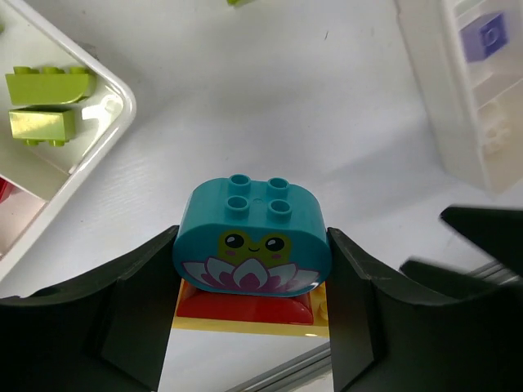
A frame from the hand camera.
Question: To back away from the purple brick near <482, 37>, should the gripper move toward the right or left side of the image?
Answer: left

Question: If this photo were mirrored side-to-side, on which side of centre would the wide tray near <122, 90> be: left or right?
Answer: right

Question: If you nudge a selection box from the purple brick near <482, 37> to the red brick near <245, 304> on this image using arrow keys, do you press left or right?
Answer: left

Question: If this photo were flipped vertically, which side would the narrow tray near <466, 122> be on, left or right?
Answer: right

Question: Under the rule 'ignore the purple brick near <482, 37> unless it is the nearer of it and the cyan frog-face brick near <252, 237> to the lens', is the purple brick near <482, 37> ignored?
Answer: yes

